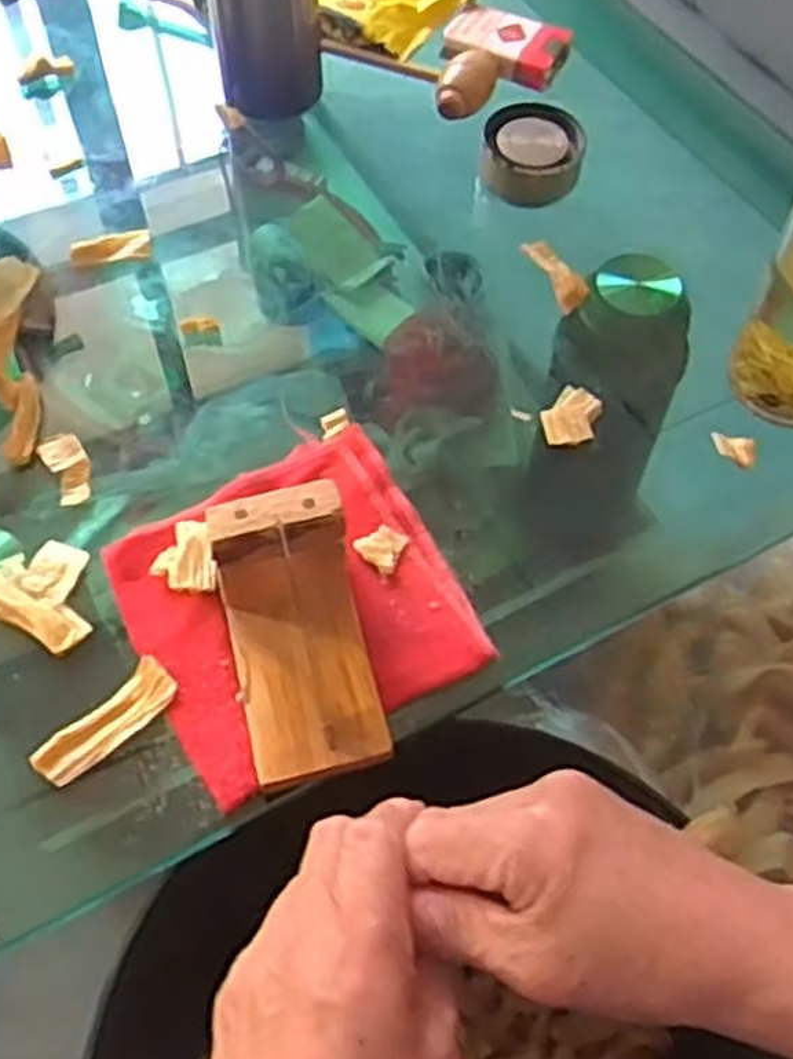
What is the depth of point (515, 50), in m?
0.729
